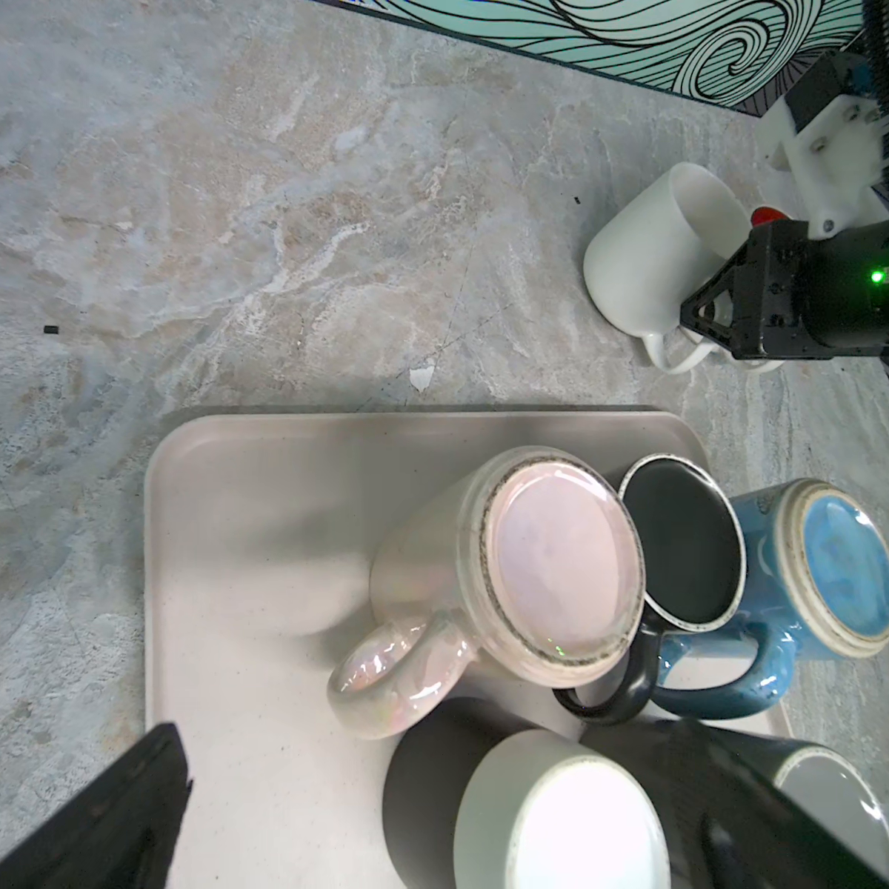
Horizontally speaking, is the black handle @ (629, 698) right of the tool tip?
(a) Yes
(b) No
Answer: a
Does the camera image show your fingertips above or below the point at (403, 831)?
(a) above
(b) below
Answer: a
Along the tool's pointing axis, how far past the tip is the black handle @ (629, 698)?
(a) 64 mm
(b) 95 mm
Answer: b
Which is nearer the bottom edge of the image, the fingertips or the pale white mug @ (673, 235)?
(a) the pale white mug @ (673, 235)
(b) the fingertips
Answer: b
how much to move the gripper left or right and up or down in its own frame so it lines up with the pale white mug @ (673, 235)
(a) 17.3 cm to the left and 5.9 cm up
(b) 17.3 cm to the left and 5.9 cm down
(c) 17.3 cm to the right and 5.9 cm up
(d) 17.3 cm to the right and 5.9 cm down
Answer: c
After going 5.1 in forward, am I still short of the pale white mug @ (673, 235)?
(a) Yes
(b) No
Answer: a
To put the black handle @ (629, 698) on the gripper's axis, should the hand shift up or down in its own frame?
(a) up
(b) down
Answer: b
